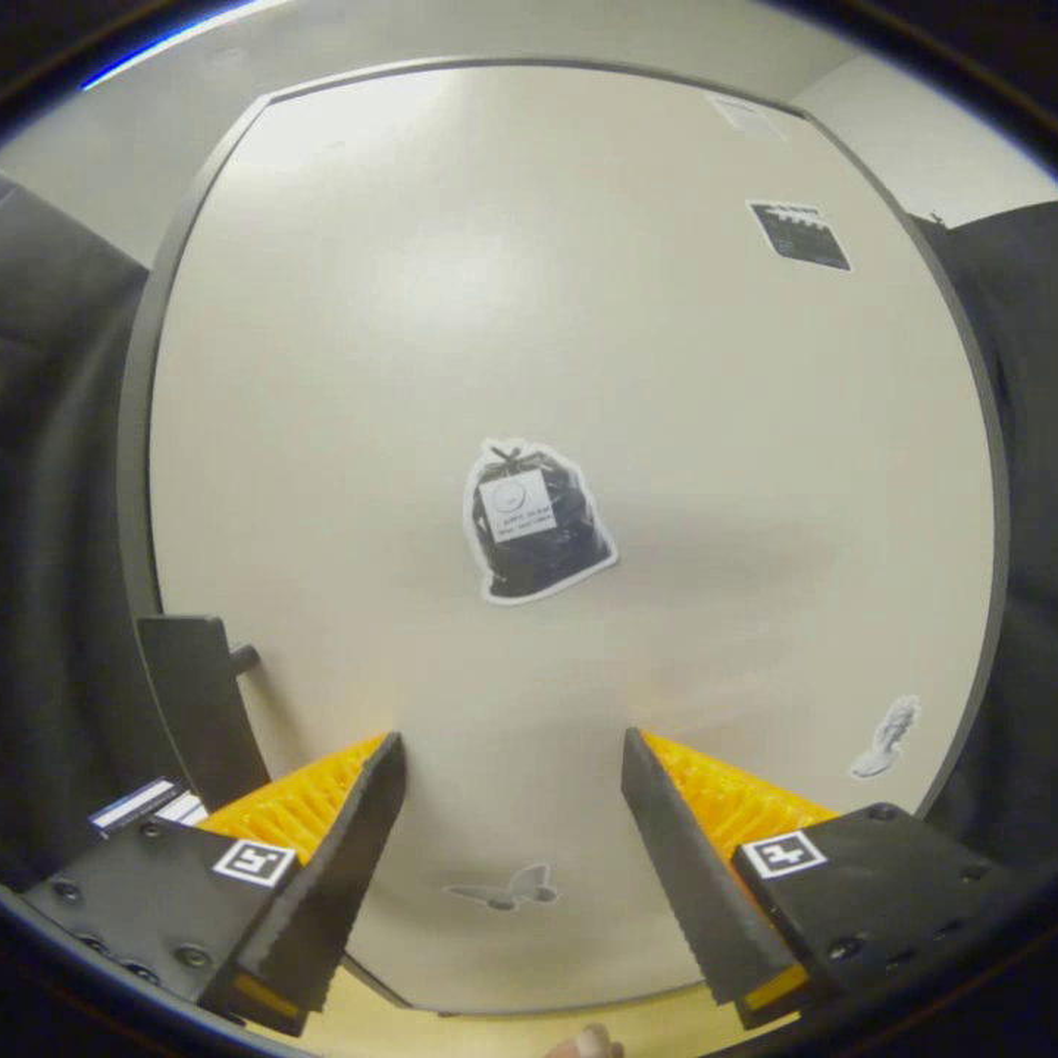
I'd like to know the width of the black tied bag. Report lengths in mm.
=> 35 millimeters
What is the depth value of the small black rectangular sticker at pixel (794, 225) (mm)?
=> 131 millimeters
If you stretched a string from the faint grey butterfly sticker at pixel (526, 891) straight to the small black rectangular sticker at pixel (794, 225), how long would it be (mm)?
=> 333 millimeters
